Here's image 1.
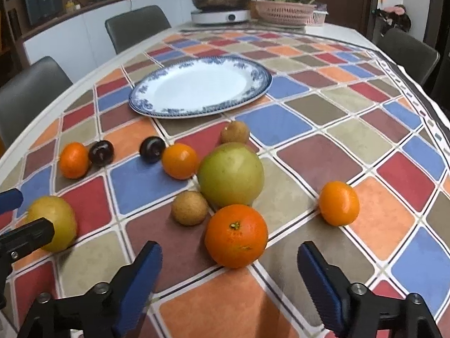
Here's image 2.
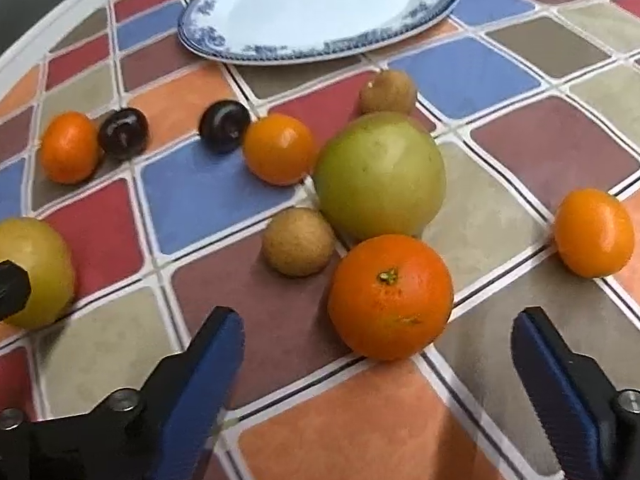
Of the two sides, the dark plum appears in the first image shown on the left.
